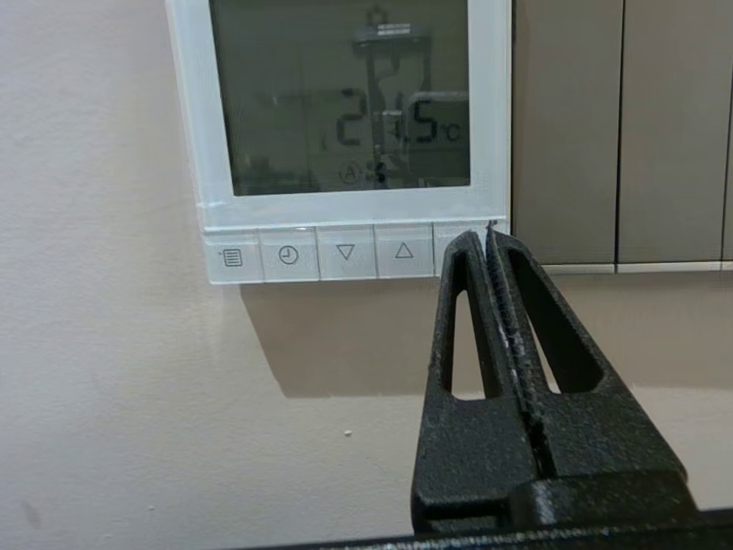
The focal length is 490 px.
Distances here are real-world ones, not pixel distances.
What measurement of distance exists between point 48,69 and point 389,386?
0.461 ft

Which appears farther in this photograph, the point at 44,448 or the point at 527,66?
the point at 44,448

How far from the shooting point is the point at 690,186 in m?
0.126

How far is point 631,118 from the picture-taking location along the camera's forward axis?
0.125 m

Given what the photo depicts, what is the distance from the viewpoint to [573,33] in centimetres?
12.2

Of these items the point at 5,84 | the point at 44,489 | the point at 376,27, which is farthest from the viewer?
the point at 44,489

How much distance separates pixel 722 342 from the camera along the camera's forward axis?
0.152 metres

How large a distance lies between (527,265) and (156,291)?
118 millimetres

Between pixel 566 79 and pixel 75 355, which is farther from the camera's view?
pixel 75 355

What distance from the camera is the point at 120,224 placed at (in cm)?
16.1

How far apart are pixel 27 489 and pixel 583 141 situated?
222 millimetres

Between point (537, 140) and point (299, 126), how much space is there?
0.211ft

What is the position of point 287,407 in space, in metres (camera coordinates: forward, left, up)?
(0.172, 0.027, -0.046)

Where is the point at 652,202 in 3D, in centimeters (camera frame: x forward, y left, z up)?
(12.9, -8.0, 2.0)

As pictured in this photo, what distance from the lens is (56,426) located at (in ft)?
0.591

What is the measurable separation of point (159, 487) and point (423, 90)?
0.537 feet

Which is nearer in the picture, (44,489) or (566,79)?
(566,79)

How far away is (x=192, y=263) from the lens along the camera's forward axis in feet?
0.531

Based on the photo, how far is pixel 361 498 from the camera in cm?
17.8

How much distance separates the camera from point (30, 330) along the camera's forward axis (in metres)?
0.172

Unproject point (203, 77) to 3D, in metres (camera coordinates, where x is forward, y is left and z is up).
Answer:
(0.132, 0.042, 0.051)

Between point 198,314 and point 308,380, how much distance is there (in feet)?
0.138

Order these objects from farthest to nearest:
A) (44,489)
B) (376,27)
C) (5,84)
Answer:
(44,489) → (5,84) → (376,27)
